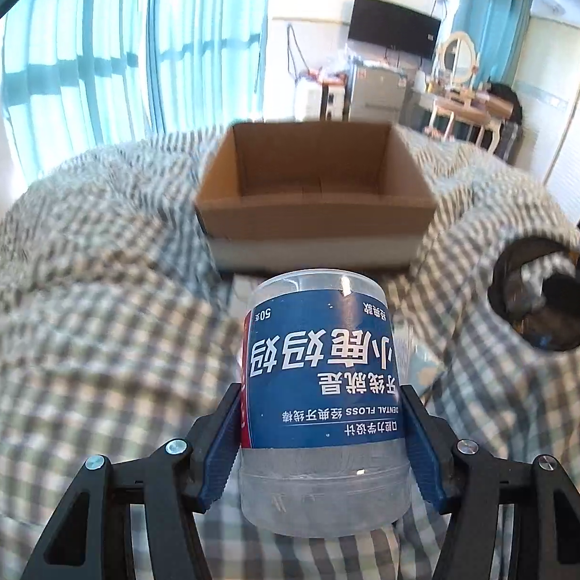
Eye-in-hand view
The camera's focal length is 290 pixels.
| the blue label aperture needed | 0.05m |
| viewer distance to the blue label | 0.09m |
